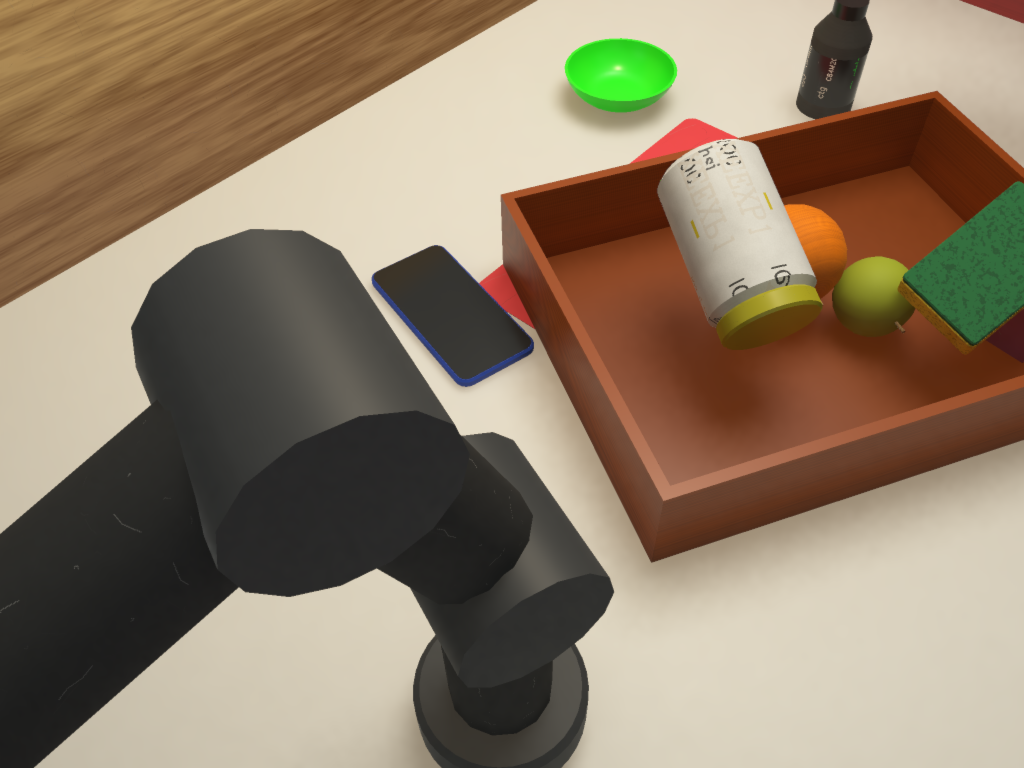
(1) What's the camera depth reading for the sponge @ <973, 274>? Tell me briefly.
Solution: About 0.648 m.
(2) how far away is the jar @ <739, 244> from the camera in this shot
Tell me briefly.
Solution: The depth is 0.620 m.
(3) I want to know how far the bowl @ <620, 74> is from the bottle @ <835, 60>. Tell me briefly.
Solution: I get 0.211 m.
